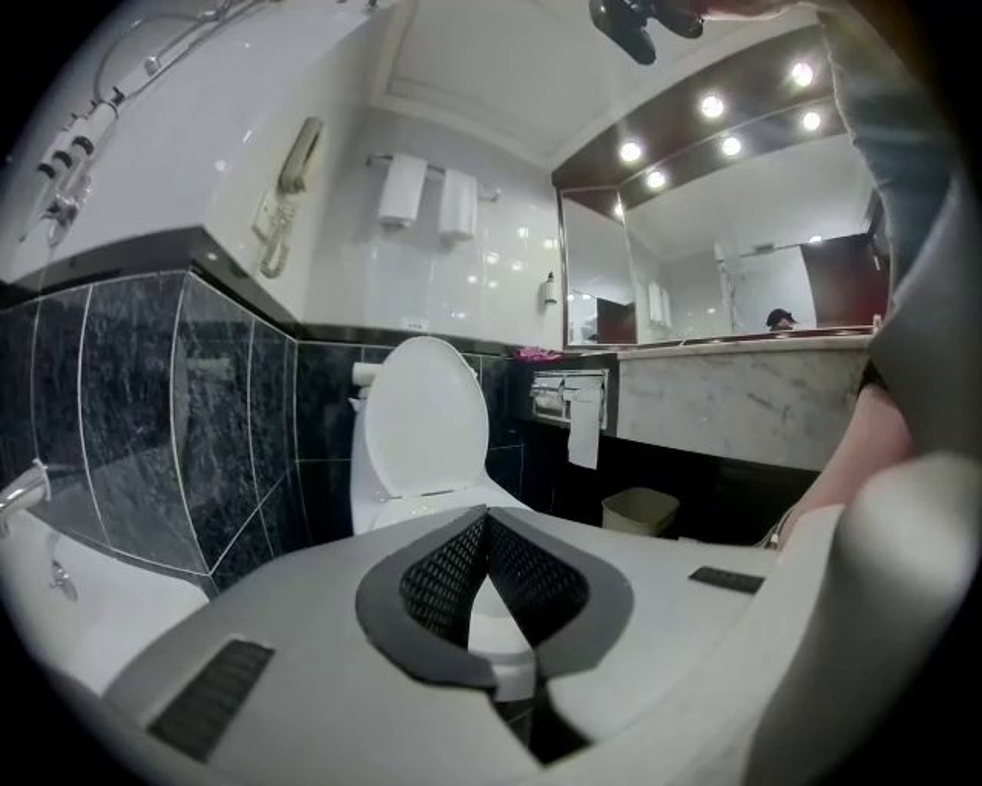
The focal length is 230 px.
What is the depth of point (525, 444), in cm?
109.7
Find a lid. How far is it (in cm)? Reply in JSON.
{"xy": [427, 413], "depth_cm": 64.7}
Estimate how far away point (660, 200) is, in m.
1.046
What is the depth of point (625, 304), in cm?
111.6
